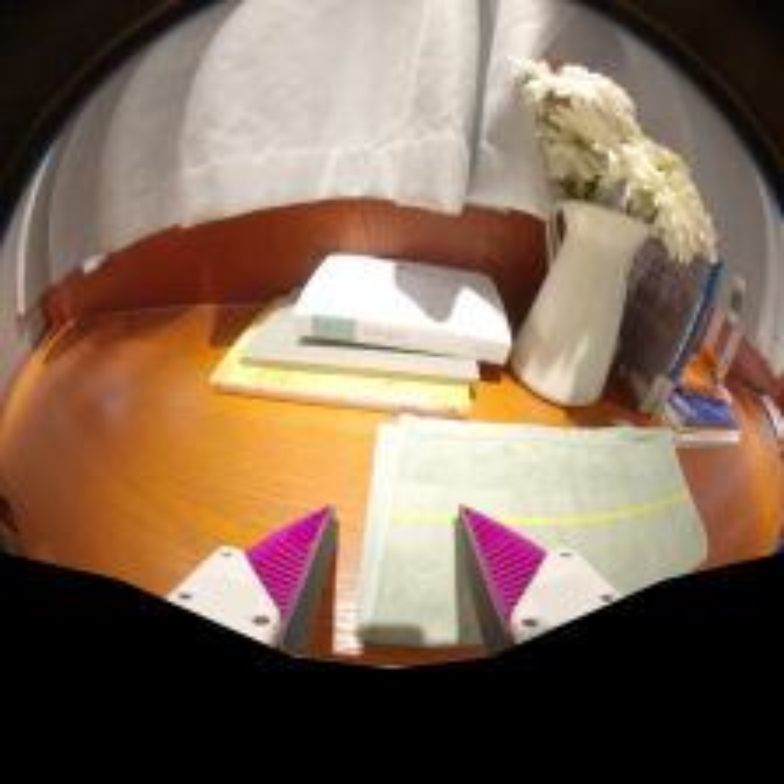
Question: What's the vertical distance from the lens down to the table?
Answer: The camera is 21.1 cm above the table.

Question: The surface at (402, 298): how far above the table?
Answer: The surface at (402, 298) is 7.1 cm above the table.

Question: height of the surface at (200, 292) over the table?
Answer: Relative to the table, the height of the surface at (200, 292) is 2.7 cm.

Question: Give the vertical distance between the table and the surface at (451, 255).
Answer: The surface at (451, 255) is 9.3 cm above the table.

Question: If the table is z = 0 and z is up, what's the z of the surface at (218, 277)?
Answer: The surface at (218, 277) is 5.3 cm above the table.

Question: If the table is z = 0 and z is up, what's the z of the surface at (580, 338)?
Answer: Relative to the table, the height of the surface at (580, 338) is 8.1 cm.

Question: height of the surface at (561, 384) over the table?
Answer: Relative to the table, the height of the surface at (561, 384) is 2.9 cm.

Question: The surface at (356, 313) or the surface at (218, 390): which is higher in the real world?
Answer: The one that's higher is the surface at (356, 313).

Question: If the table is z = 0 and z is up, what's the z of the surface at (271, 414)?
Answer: The surface at (271, 414) is 0.0 cm above the table.

